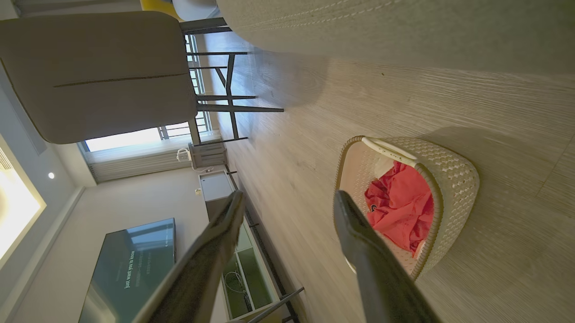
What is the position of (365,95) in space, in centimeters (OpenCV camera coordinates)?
(20.7, -16.7, 58.2)

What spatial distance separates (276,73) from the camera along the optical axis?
1131 mm

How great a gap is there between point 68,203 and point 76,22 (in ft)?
10.86

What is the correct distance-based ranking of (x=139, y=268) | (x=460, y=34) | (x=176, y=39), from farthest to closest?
(x=139, y=268) > (x=176, y=39) > (x=460, y=34)

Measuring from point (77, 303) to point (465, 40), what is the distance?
2.78 metres

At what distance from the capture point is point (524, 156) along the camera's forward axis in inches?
11.99

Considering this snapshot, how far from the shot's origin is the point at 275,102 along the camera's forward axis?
48.73 inches

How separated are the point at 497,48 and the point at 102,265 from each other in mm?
2819

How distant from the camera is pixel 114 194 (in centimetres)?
294.5

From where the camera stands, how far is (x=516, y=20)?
0.328ft

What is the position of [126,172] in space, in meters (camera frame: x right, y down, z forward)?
(-2.348, 0.191, 3.203)

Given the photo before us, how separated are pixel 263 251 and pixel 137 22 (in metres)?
2.15

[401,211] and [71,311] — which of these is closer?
[401,211]

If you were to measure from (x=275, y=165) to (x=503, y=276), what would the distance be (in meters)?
1.22

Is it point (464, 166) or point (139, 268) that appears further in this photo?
point (139, 268)

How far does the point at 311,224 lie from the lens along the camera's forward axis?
110.7 centimetres

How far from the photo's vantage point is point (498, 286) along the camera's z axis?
0.36 m

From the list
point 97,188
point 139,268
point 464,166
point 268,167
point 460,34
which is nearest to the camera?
point 460,34

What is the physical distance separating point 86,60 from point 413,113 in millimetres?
963

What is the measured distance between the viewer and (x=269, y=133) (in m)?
1.45

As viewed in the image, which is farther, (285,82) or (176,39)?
(285,82)

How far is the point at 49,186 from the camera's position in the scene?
8.766ft

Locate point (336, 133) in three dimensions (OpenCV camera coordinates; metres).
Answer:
(0.167, -0.085, 0.743)
